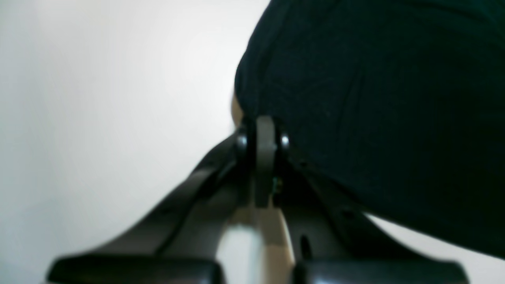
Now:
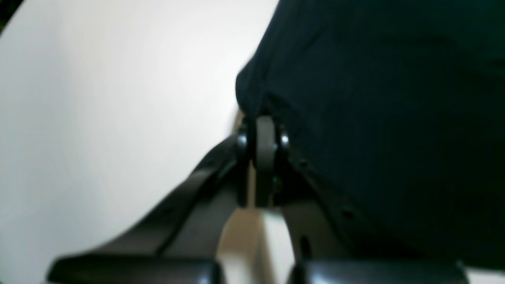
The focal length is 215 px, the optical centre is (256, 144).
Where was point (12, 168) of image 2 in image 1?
out of view
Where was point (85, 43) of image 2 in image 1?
out of view
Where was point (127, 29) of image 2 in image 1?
out of view
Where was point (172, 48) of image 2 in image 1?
out of view
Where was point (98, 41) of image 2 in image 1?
out of view
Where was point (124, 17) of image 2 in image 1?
out of view
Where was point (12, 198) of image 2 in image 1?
out of view
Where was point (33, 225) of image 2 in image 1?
out of view
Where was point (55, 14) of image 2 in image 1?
out of view
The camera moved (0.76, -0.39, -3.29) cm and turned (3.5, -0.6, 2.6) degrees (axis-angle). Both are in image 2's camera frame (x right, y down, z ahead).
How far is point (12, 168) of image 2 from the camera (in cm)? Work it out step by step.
Match in image 1: out of view, so can't triangulate
Depth ~ 14.8 cm
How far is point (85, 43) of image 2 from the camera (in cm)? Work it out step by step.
Match in image 1: out of view, so can't triangulate
Depth ~ 18.6 cm
